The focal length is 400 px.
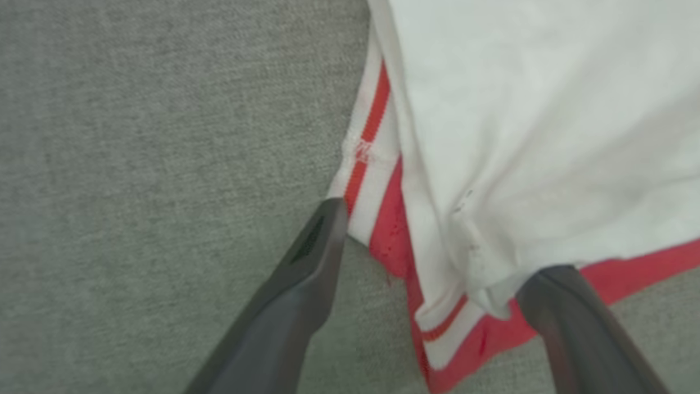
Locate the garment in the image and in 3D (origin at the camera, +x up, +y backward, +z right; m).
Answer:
(604, 65), at (0.035, -0.094, 0.066)

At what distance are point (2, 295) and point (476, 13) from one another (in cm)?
14.3

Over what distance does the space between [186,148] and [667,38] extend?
0.131m

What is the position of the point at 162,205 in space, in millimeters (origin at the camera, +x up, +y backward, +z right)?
(-2, -112, -49)

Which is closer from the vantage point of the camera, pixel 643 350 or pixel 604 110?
pixel 604 110

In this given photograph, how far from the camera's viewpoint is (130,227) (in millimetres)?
112

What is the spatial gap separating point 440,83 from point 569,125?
0.114ft

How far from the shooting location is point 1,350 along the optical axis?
0.115m

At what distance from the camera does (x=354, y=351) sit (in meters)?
0.114

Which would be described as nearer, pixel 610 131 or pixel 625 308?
pixel 610 131

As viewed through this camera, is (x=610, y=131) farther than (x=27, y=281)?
No

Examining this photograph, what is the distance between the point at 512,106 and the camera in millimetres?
96

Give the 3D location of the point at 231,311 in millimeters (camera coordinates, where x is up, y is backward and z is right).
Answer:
(-31, -113, -31)

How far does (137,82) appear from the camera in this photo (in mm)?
111

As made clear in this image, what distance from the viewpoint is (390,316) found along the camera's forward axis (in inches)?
4.45

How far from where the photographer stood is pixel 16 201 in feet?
0.371

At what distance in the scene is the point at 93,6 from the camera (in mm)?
112

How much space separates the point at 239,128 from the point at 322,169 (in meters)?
0.024
